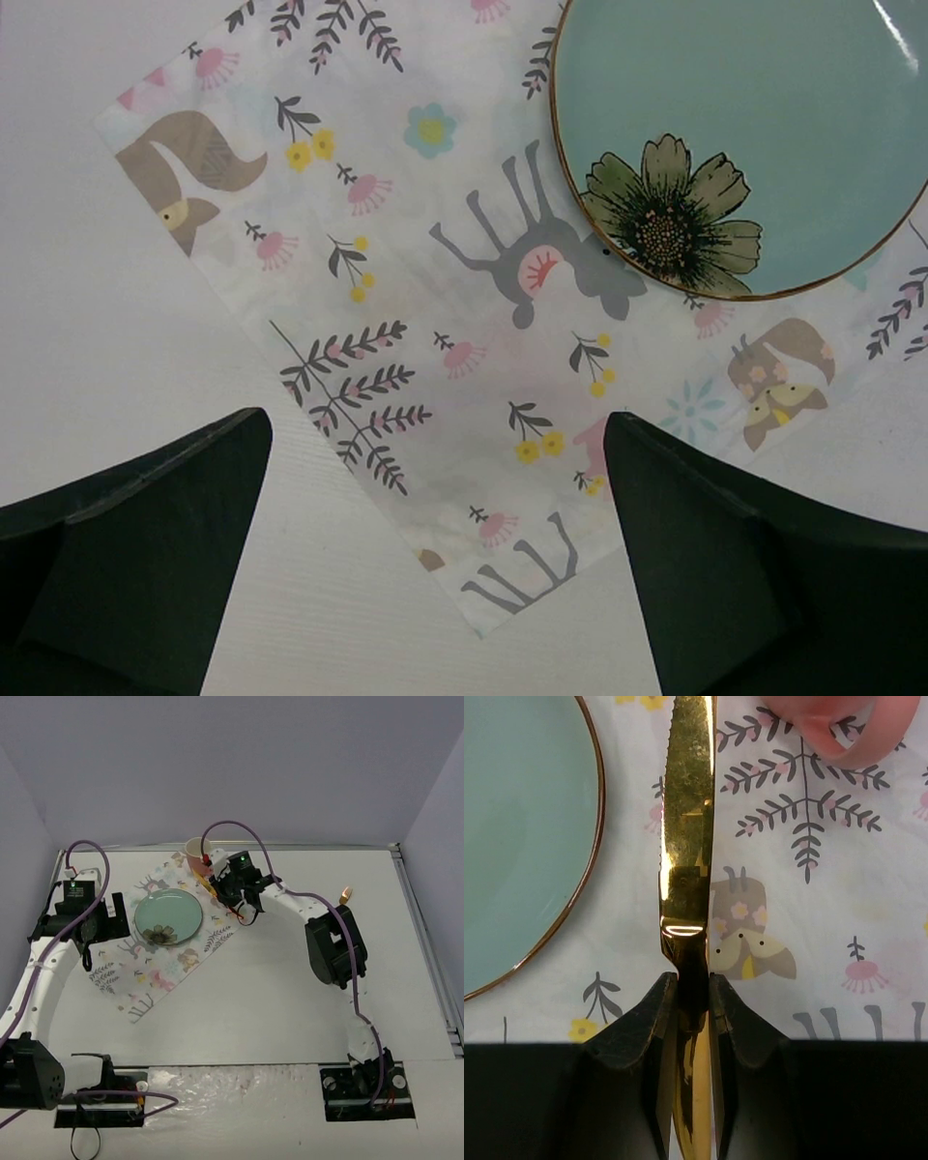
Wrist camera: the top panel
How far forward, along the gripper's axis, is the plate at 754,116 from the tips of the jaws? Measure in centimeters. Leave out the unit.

19.4

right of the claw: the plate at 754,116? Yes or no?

Yes.

